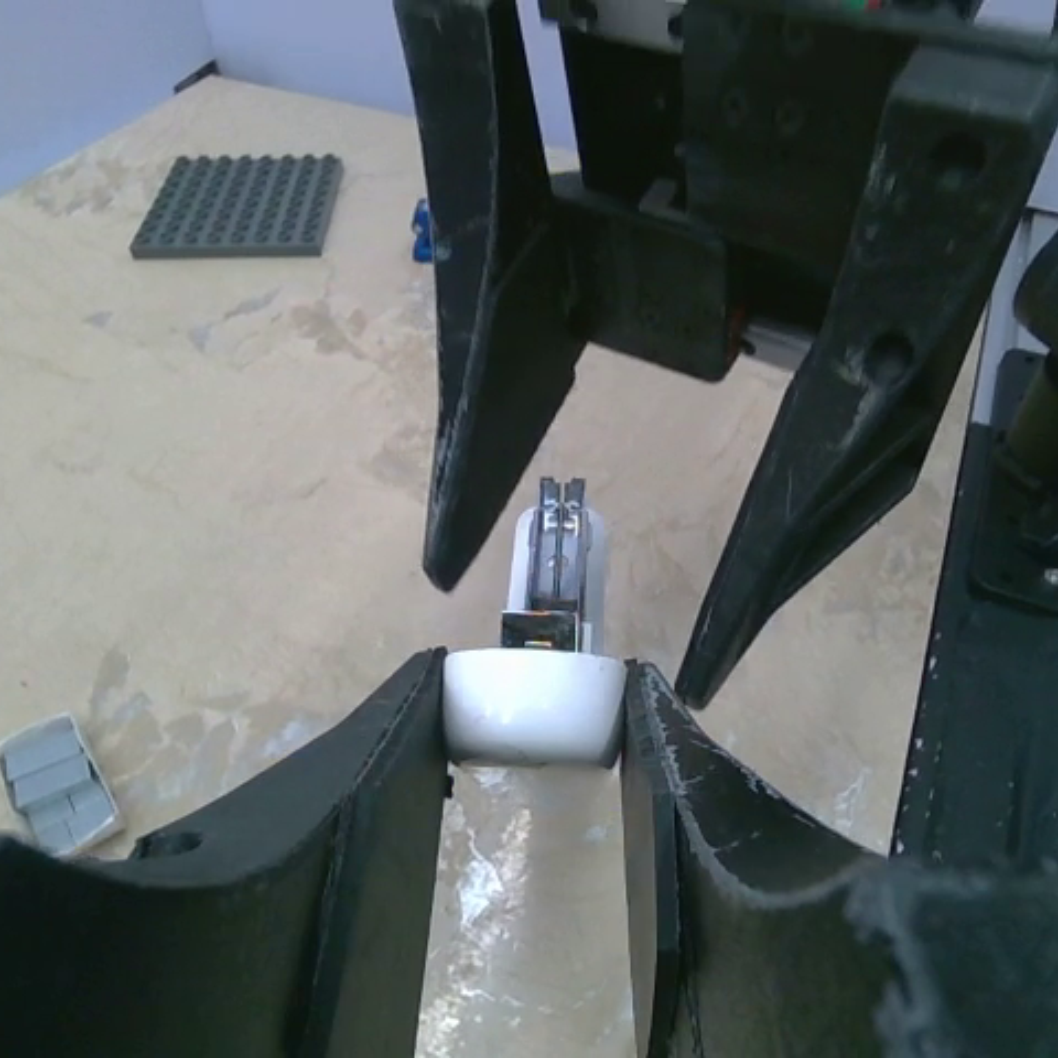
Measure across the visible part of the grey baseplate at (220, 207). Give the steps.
True span ≈ 12.9 cm
Opposite edges: (150, 207), (333, 207)
Span in pixels = 333 - 150 = 183 px
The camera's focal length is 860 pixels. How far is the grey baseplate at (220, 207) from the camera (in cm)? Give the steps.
Distance from the camera = focal length * true span / span in pixels = 860 * 12.9 / 183 = 60.6 cm
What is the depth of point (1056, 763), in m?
0.347
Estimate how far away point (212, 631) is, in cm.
38.8
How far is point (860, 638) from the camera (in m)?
0.395
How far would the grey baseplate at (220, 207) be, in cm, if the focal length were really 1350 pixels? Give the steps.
Distance from the camera = focal length * true span / span in pixels = 1350 * 12.9 / 183 = 95.2 cm
